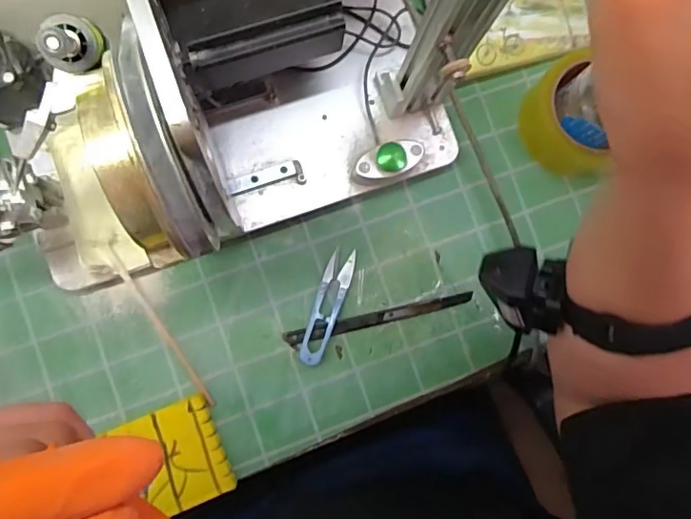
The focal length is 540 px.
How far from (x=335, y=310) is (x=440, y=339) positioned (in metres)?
0.10

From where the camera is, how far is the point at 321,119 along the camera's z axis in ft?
1.49

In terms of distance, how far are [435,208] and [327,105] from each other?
5.10 inches

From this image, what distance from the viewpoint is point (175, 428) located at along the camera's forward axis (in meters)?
0.43

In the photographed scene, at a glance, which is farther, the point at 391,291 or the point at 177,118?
the point at 391,291

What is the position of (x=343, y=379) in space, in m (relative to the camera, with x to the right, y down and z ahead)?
(-0.002, 0.102, 0.457)

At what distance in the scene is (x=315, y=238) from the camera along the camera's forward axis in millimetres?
467

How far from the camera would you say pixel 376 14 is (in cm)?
46.6

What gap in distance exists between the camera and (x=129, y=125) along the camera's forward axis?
25.6 centimetres

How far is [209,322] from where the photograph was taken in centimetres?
45.0

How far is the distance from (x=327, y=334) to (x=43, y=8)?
1.052ft

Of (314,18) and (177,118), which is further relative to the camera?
(314,18)

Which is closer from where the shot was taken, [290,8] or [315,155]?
[290,8]

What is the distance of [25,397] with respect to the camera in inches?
16.74

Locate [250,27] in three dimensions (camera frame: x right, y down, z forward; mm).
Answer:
(-62, -152, 353)

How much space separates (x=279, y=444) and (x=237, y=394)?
0.05 m

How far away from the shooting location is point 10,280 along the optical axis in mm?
440

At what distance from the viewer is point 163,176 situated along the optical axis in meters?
0.26

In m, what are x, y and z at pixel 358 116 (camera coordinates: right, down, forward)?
(0.011, -0.121, 0.456)

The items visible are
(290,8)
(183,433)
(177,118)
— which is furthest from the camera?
(183,433)

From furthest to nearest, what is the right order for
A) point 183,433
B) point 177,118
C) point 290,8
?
1. point 183,433
2. point 290,8
3. point 177,118

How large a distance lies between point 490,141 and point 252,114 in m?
0.21

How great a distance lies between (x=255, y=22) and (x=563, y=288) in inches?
10.06
